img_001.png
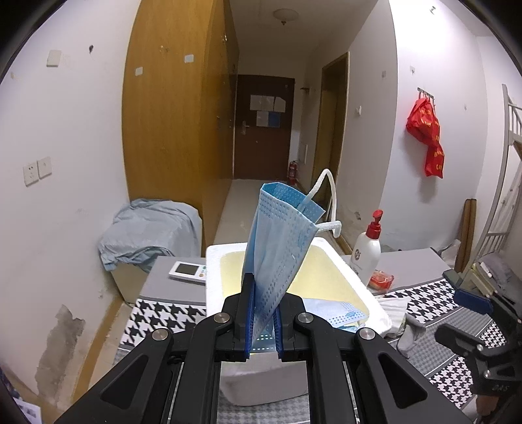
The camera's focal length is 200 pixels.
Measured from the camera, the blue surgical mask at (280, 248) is 0.08 m away.
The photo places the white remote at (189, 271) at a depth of 0.42 m.
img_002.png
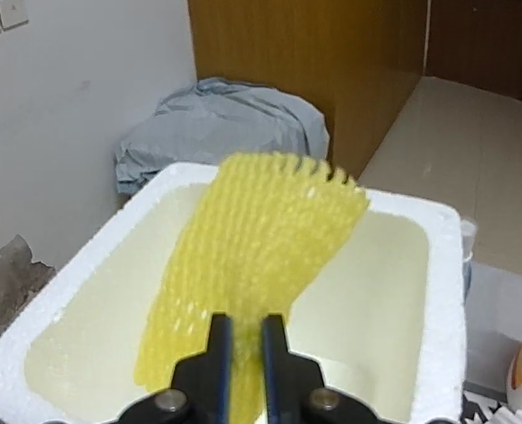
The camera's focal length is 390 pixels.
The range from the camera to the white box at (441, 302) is 0.14 m.
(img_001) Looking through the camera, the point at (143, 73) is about 0.84 m away.
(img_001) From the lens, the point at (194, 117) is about 1.04 m away.
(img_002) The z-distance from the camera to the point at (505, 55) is 2.74 m.
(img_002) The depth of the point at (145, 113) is 1.31 m.
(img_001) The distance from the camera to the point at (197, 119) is 1.05 m.
